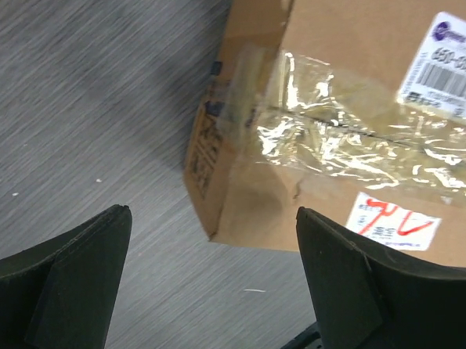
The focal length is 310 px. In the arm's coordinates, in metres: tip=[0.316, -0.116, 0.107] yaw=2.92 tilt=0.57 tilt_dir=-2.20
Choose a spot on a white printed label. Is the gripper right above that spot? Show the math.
White printed label: pixel (401, 228)
Going straight down, the gripper lands at: (206, 198)
Gap right in the picture ≈ 0.123 m
Gap up in the picture ≈ -0.030 m
Picture right, in the arm's axes = (cos(yaw), sin(yaw)) = (cos(2.92), sin(2.92)) = (-0.976, 0.220)
Picture up, in the arm's axes = (-sin(yaw), cos(yaw)) = (-0.220, -0.976)
Move = gap right * picture right + gap up * picture up = 0.123 * (-0.976, 0.220) + (-0.030) * (-0.220, -0.976) = (-0.113, 0.056) m
New position = tip + move = (0.316, -0.116) + (-0.113, 0.056) = (0.203, -0.060) m
Distance to move = sqrt((-0.113)^2 + 0.056^2) = 0.126 m
Lined up (within 0.02 m)? 0.126 >= 0.02, so no
